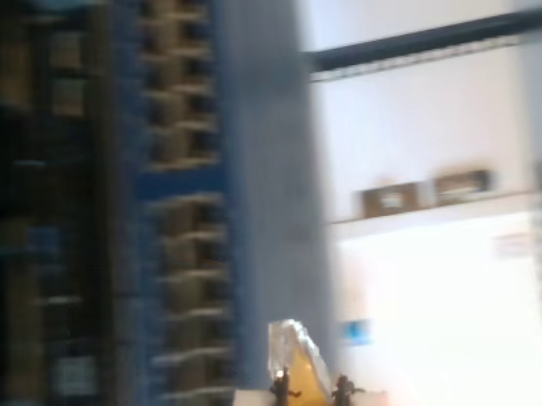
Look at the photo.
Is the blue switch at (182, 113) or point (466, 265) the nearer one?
the blue switch at (182, 113)

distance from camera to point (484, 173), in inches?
roughly 74.9 in

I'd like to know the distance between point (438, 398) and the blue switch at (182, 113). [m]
roughly 1.647 m

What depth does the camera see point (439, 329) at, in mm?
roughly 1858 mm

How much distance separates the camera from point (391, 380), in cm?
roughly 185.8 cm

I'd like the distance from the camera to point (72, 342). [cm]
roughly 29.5 cm

